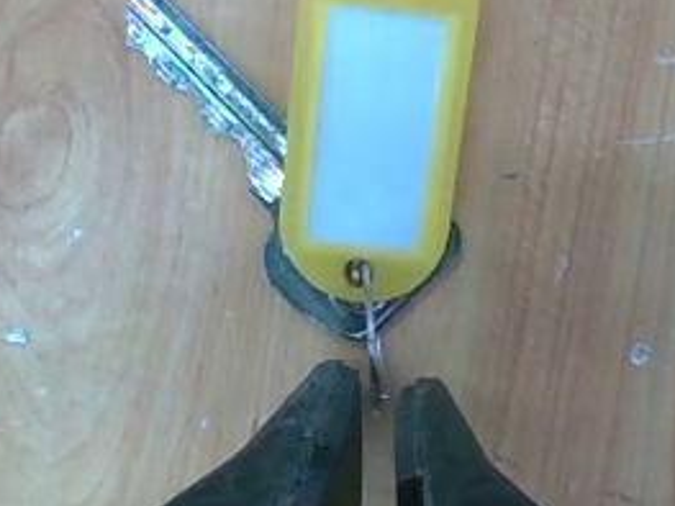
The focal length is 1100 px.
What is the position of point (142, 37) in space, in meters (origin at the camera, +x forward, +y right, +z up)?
(0.144, -0.025, 0.028)

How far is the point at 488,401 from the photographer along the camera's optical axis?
15.1cm

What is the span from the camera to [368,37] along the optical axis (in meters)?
0.137

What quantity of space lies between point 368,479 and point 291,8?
2.55 inches

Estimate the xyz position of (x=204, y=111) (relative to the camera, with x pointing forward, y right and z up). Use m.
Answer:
(0.145, -0.017, 0.018)

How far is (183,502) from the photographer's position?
102mm

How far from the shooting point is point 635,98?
0.464 ft

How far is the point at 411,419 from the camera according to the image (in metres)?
0.124

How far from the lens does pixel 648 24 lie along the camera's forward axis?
0.139 m

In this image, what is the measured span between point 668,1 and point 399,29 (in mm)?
35

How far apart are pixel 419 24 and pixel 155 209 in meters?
0.043

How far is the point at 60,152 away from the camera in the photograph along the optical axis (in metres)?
0.147

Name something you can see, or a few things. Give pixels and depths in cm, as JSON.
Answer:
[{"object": "silver key", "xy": [204, 93], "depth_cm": 14.4}, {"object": "yellow tag", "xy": [378, 127], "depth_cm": 13.9}]

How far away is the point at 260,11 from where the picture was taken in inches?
5.60

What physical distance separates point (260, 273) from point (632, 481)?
2.35 inches
